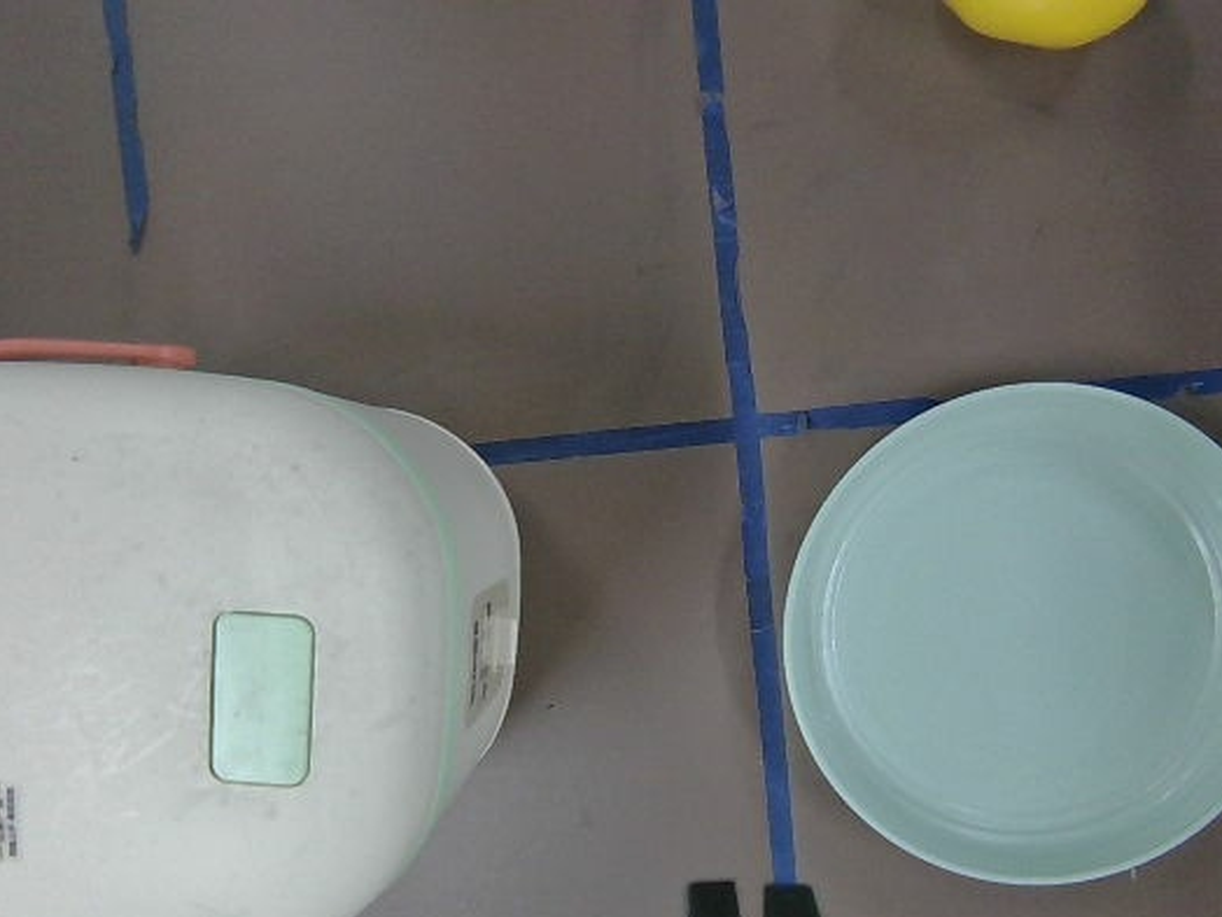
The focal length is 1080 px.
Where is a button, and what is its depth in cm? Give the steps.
Pixel: (260, 652)
Opposite edges: (259, 782), (265, 614)
Span in pixels = √((265 − 259)² + (782 − 614)²) = 168 px
Actual span ≈ 4.4 cm
Depth = focal length × actual span ÷ span in pixels = 1080 × 4.4 ÷ 168 = 28.3 cm
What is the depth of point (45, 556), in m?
0.276
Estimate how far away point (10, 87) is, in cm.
45.4
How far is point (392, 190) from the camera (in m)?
0.450
